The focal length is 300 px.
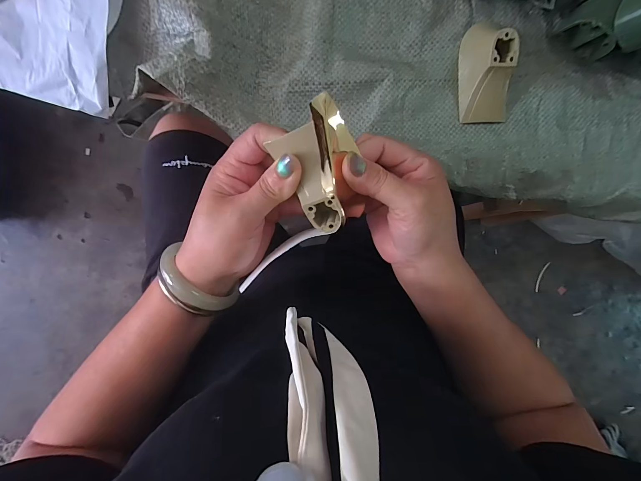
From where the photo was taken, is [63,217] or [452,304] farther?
[63,217]

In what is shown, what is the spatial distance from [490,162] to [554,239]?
996mm

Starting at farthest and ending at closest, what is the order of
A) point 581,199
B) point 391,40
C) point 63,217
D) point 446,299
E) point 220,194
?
point 63,217 → point 581,199 → point 391,40 → point 446,299 → point 220,194

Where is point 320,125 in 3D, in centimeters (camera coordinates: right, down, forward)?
(0.0, -7.2, 18.6)

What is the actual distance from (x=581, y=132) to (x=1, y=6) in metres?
0.51

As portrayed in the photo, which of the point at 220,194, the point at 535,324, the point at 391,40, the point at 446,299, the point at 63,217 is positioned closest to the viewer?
the point at 220,194

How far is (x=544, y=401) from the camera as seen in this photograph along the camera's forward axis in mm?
264

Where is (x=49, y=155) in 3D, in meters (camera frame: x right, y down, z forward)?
(-0.796, -0.249, 0.875)

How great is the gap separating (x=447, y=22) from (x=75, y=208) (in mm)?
1084

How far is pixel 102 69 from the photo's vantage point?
229mm

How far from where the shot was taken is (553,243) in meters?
1.04

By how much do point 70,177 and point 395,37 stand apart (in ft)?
3.48

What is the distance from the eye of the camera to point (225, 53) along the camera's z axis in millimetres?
233

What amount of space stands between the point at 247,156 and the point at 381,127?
133 mm

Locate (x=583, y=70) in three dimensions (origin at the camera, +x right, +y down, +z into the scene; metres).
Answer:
(0.254, -0.164, 0.288)

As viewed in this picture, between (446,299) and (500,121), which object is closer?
(446,299)

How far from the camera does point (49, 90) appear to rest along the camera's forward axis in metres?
0.24

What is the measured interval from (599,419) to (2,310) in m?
2.15

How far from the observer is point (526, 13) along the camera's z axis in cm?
27.8

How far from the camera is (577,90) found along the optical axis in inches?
11.28

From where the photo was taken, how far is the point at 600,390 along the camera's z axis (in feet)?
3.73

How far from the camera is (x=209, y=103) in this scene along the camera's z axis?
0.776 feet

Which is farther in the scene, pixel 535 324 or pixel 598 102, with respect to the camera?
pixel 535 324
